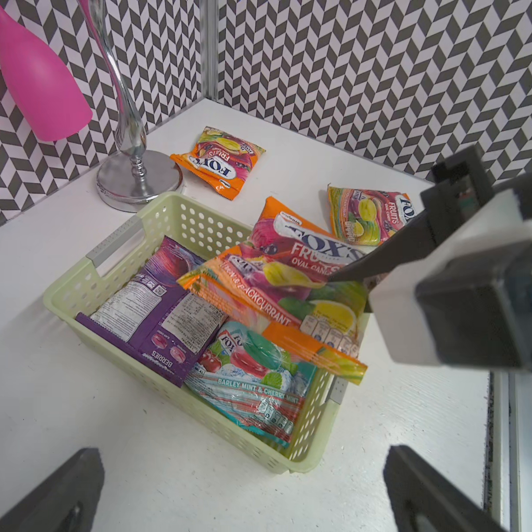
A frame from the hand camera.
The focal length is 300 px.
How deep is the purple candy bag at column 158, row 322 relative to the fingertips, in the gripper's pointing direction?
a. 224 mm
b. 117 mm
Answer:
a. 224 mm
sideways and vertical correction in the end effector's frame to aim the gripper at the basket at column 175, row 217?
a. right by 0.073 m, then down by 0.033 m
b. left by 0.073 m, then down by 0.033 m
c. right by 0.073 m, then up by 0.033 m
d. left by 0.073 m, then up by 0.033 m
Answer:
b. left by 0.073 m, then down by 0.033 m
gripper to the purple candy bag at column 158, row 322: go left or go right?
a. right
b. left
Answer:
b. left
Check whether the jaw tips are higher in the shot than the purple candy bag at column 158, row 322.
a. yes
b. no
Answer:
b. no
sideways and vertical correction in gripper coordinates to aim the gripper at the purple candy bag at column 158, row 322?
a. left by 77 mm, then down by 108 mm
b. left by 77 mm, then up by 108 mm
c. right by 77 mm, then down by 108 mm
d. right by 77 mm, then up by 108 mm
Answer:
a. left by 77 mm, then down by 108 mm
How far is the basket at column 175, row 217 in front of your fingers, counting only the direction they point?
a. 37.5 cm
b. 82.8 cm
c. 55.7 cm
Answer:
a. 37.5 cm
